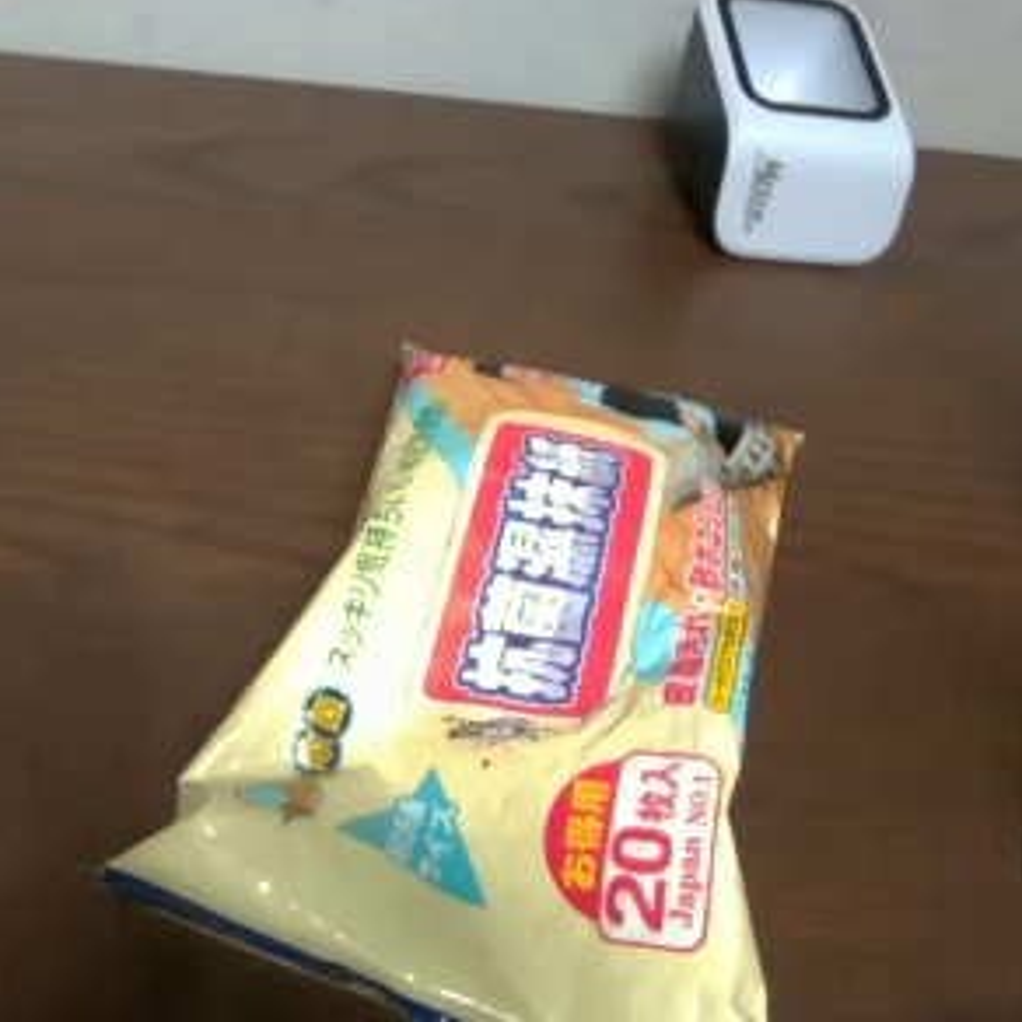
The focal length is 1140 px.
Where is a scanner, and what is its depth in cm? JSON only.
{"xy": [799, 124], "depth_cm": 46.2}
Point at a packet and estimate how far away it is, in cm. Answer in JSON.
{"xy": [523, 635], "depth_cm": 24.5}
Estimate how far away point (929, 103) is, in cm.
60.2
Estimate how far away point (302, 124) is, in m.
0.518
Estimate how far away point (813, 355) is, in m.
0.442
